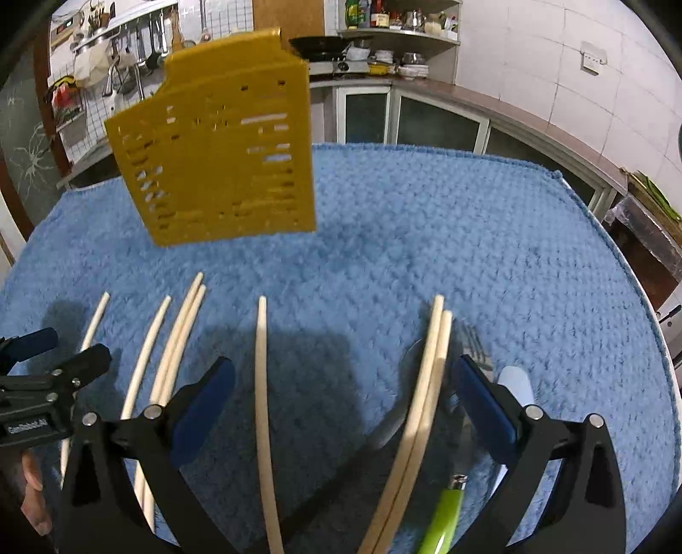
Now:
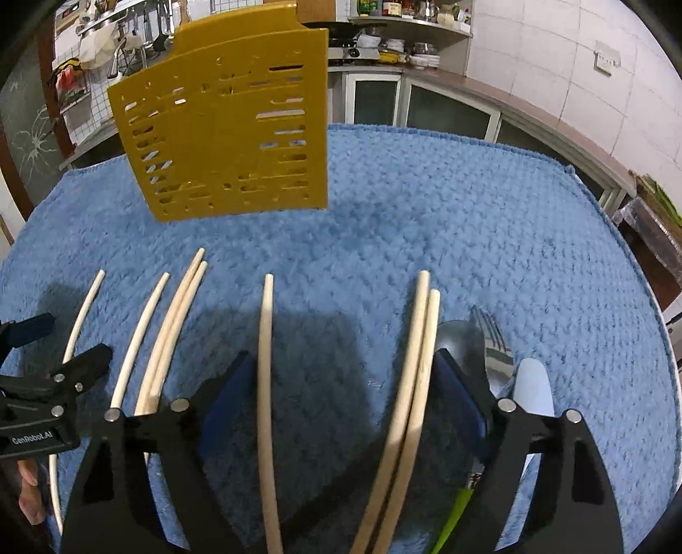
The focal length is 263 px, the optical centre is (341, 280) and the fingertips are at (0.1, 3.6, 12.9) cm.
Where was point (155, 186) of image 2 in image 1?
[153, 213]
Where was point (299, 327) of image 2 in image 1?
[291, 344]
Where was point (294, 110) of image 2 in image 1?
[281, 141]
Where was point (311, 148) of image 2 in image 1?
[298, 176]
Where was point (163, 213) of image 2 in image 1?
[162, 238]
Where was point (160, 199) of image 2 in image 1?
[158, 225]
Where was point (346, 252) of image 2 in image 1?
[334, 273]
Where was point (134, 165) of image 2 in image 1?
[133, 193]
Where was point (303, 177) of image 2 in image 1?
[292, 203]
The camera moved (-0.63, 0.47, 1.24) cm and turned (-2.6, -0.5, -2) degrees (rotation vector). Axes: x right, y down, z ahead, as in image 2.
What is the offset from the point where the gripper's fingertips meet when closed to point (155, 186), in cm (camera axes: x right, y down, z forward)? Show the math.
In image 1: (153, 213)
Lens distortion: too large to triangulate
Depth ≈ 15.4 cm
Right of the camera ≈ -14.2 cm
Down from the camera ≈ -7.2 cm
Offset = (right, down, depth) - fingertips = (-14.2, -7.2, 15.4) - (0.1, 3.6, 12.9) = (-14.3, -10.8, 2.5) cm
Between the fingers? no
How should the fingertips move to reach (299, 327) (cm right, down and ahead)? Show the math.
In image 1: (291, 344)
Lens distortion: small
Corrected for the turn = (291, 344) rotated by (2.6, 0.5, 2) degrees = (292, 330)
Shift in x = 292 - 299 = -7 px, too small to triangulate
Depth ≈ 13.1 cm
Right of the camera = (x - centre x) × depth / focal length = (299 - 341) × 13.1 / 263 = -2.1 cm
Down from the camera = (y - centre y) × depth / focal length = (327 - 280) × 13.1 / 263 = 2.3 cm
Offset = (right, down, depth) - fingertips = (-2.1, 2.3, 13.1) - (0.1, 3.6, 12.9) = (-2.2, -1.3, 0.2) cm
Between the fingers? maybe
